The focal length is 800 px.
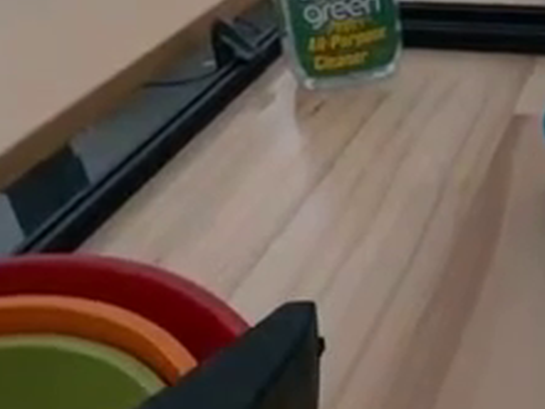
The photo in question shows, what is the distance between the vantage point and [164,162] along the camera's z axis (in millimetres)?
651

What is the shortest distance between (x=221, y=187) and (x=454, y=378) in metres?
0.263

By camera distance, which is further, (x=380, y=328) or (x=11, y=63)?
(x=11, y=63)

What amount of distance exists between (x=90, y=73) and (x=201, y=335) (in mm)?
449

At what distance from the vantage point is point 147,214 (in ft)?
1.949

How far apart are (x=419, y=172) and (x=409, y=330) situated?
169 mm

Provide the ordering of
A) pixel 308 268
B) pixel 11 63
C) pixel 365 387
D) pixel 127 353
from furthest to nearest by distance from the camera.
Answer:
pixel 11 63
pixel 308 268
pixel 365 387
pixel 127 353

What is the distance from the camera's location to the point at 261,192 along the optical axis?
594mm

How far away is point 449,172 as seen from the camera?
572mm

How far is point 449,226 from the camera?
0.516 meters

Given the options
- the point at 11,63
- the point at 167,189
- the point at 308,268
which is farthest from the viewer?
the point at 11,63

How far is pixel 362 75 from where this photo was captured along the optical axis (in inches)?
27.82

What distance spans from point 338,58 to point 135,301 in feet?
1.328

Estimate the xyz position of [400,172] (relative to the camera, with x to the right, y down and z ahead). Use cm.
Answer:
(9.4, -2.4, 58.4)

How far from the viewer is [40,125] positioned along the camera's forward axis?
0.651m

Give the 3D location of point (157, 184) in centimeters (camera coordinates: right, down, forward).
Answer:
(-8.3, -1.5, 62.6)

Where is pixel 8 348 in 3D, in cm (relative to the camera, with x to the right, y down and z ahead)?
(-10.7, 6.0, 35.6)

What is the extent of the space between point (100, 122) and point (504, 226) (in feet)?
1.174

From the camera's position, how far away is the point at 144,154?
25.04 inches

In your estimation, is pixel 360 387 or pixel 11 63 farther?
pixel 11 63

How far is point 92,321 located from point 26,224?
0.992ft

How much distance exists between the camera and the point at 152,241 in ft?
1.853

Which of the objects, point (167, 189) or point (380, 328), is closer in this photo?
point (380, 328)
